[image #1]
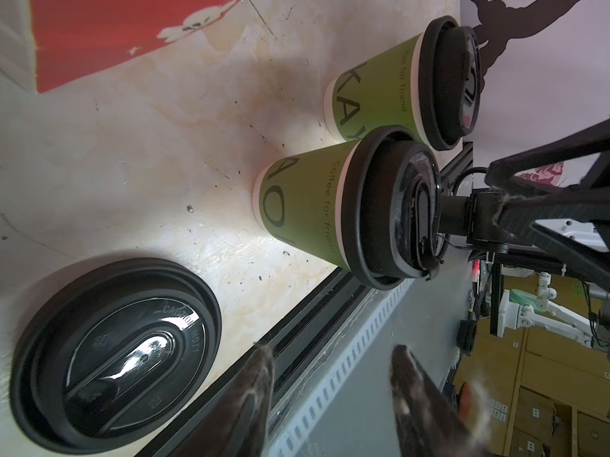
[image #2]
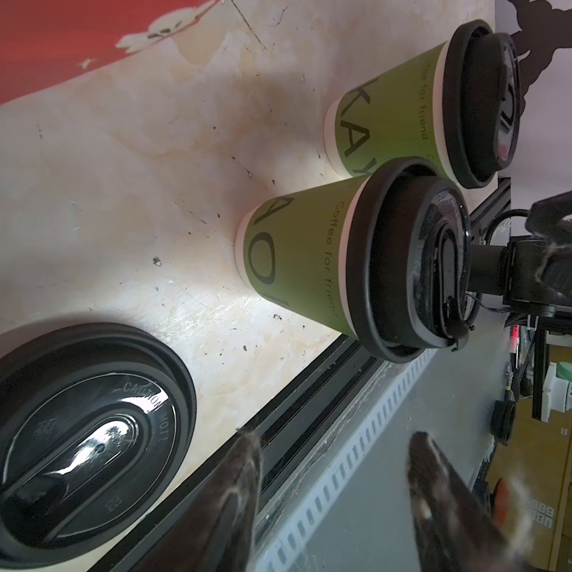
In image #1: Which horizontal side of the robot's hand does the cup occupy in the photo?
right
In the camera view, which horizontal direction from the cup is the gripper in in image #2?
left
